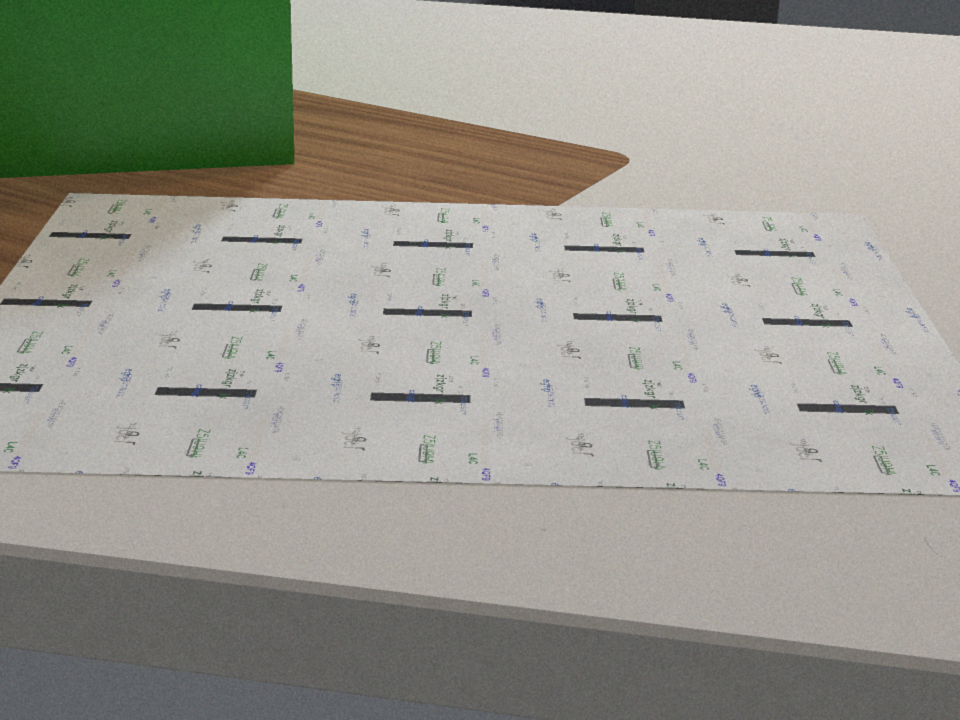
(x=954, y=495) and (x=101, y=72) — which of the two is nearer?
(x=954, y=495)

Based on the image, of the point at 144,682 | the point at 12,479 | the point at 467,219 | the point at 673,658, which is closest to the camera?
the point at 673,658

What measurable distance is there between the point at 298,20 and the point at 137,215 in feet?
1.039

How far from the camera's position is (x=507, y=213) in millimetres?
569

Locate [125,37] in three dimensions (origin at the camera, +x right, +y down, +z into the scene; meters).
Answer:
(-0.133, -0.121, 0.579)

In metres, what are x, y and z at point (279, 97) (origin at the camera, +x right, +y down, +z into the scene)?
(-0.078, -0.103, 0.602)

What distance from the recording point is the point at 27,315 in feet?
1.554

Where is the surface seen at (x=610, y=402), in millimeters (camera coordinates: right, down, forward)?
(36, 12, 430)

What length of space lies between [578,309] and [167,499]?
6.44 inches

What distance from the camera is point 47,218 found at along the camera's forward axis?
55.2 centimetres

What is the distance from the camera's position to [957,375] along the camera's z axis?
17.82 inches

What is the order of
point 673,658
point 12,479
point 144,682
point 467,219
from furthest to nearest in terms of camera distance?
point 144,682 > point 467,219 > point 12,479 > point 673,658

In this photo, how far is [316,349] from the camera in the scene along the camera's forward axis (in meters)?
0.457

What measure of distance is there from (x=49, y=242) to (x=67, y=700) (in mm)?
1246

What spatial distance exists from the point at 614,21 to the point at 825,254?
1.177 ft

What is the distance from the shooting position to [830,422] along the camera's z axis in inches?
16.65

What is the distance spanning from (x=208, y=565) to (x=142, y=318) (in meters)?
0.143

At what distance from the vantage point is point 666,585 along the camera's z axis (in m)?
0.349

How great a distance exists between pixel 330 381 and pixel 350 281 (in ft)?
0.245

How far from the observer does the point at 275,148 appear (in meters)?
0.611

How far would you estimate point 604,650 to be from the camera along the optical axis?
33.8 cm

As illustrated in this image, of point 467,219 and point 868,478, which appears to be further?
point 467,219

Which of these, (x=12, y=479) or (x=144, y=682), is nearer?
(x=12, y=479)
